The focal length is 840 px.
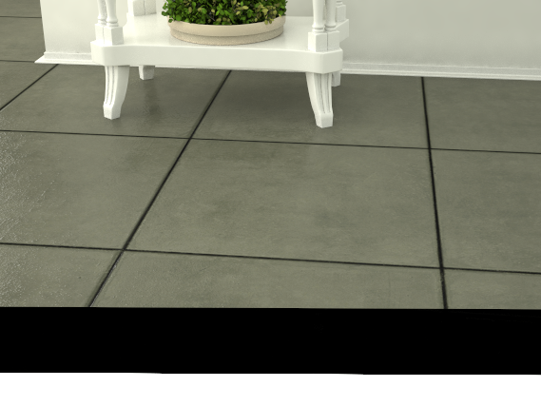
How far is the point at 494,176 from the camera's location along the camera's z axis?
6.41ft

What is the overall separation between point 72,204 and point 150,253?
29 cm

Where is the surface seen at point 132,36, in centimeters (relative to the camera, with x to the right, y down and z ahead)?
(-38, -46, 230)

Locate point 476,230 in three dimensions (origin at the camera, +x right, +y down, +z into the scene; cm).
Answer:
(42, 6, 172)

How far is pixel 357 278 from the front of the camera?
61.4 inches

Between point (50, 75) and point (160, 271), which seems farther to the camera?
point (50, 75)

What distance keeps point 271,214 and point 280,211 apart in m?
0.02

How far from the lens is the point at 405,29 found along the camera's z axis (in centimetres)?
261

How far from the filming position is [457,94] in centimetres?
248

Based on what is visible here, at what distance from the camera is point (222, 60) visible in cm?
221

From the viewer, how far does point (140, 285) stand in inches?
61.0

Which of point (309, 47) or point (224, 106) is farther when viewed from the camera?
point (224, 106)

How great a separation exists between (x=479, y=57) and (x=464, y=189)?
0.87 m

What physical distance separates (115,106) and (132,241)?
2.35 feet

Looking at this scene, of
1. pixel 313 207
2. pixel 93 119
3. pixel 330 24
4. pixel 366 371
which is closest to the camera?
pixel 366 371

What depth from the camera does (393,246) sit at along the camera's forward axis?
166 cm

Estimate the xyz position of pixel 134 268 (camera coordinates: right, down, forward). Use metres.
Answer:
(-0.26, 0.12, 1.60)

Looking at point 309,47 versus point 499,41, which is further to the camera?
point 499,41

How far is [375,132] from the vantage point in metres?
2.21

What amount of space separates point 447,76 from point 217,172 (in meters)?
0.99

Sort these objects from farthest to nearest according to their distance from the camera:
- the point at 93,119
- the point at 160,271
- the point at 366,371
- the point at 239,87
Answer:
the point at 239,87
the point at 93,119
the point at 160,271
the point at 366,371

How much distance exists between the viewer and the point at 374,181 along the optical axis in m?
1.94

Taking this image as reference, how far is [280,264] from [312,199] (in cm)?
29
